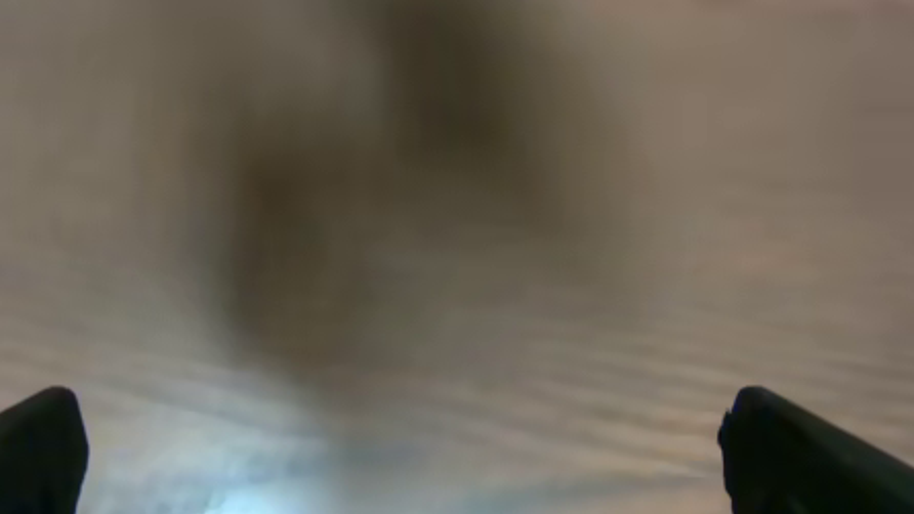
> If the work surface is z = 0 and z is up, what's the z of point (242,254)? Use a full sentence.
Relative to the work surface, the height of point (242,254) is 0.0 in.
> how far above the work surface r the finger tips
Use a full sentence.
The fingertips are 5.3 in off the work surface.
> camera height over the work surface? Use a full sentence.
The camera is 9.3 in above the work surface.
